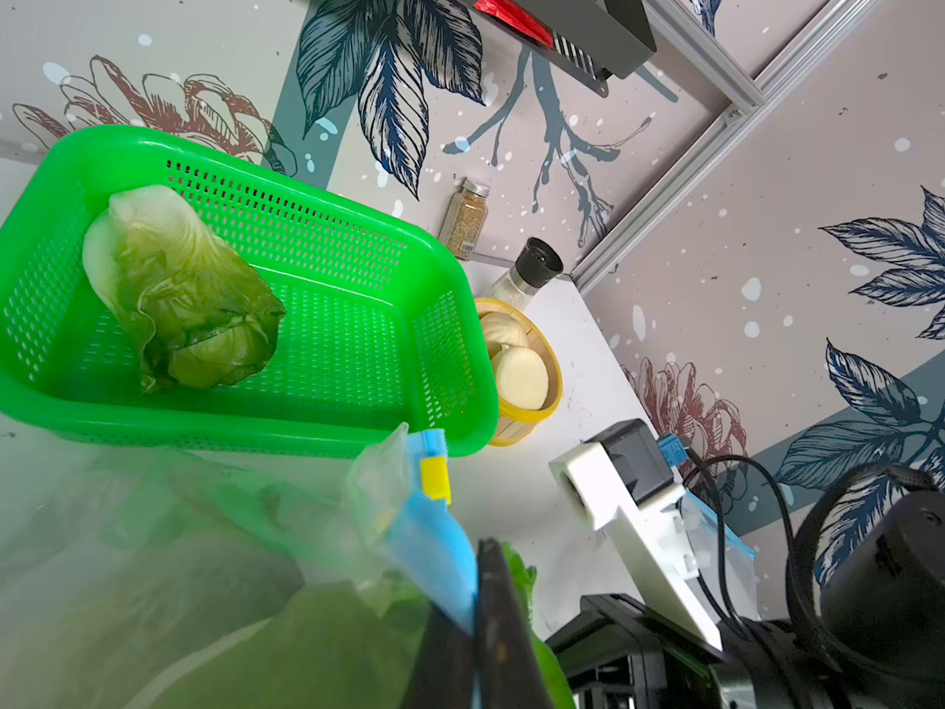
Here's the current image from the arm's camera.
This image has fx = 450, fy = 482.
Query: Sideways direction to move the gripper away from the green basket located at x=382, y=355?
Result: Right
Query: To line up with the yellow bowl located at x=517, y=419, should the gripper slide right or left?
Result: Right
